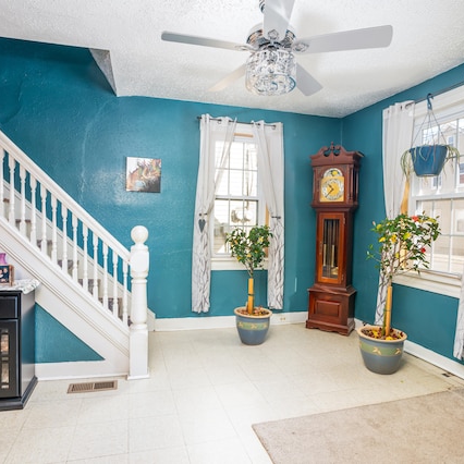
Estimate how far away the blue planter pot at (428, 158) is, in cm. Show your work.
Endpoints: (408, 151), (448, 151)
Physical size: about 35.6 cm
Size in the image = 448 - 408 = 40 px
Focal length: about 310 px
Depth = focal length * physical size / size in the image = 310 * 35.6 / 40 = 275.9 cm
